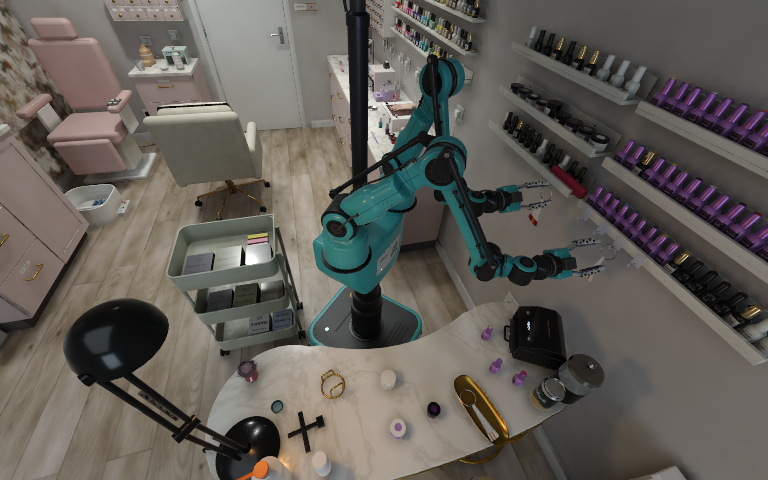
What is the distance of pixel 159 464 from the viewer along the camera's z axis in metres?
1.427

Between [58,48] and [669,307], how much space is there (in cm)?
425.0

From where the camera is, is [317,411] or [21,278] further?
[21,278]

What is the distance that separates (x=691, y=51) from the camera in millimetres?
735

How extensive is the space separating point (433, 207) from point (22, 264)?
2537 mm

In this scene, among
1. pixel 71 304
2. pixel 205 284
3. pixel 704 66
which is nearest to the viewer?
pixel 704 66

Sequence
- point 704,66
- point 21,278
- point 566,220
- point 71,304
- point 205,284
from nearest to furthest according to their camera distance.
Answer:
point 704,66, point 566,220, point 205,284, point 21,278, point 71,304

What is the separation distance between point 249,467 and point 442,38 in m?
2.104

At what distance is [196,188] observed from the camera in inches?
115.13

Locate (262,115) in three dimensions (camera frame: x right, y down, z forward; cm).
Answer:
(-146.9, -150.5, 368.3)

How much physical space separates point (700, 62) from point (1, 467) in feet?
9.758

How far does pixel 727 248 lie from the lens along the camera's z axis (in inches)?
25.99

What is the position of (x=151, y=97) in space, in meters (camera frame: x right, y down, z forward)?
(-2.210, -1.355, 2.897)

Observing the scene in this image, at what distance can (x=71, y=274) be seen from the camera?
2162 millimetres

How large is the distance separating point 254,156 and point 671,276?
2.420m

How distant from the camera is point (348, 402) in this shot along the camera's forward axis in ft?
3.121

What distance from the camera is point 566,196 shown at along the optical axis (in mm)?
1056

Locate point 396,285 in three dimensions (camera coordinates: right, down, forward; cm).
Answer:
(9.1, 33.1, 221.4)

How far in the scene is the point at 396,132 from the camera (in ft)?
7.009

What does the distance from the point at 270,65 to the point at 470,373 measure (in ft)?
11.983

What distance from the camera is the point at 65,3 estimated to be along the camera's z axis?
263.2cm

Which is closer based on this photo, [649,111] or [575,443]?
[649,111]

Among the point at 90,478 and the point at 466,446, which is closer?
the point at 466,446
